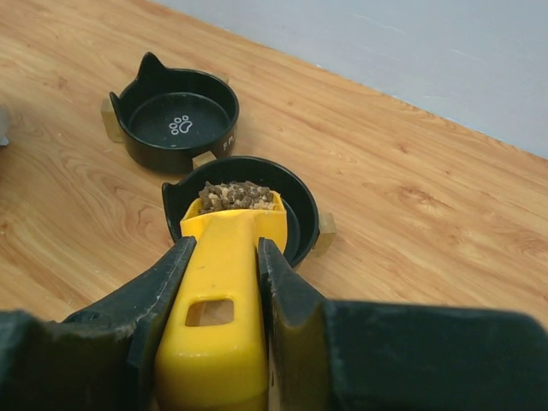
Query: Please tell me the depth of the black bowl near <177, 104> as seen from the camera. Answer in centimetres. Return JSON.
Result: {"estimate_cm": 42.8}
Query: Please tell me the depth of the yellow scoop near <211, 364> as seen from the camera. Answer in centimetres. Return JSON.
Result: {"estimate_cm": 6.9}
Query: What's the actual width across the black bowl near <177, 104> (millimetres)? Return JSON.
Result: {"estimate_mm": 129}
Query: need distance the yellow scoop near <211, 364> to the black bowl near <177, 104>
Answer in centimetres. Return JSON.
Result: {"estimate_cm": 39.3}
